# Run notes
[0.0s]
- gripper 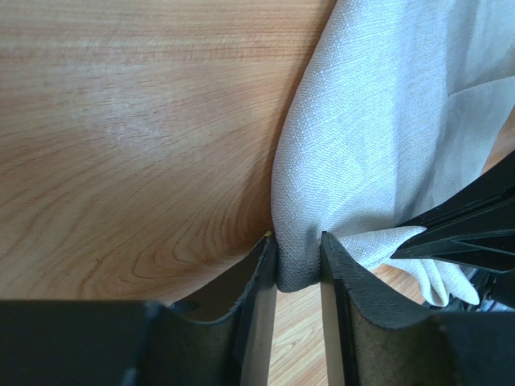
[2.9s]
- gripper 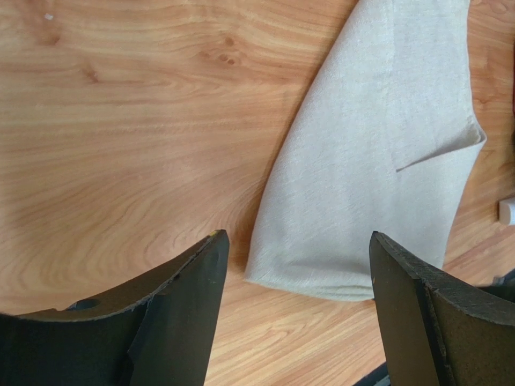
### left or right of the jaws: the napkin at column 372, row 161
right

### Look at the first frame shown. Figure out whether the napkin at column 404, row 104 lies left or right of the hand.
right

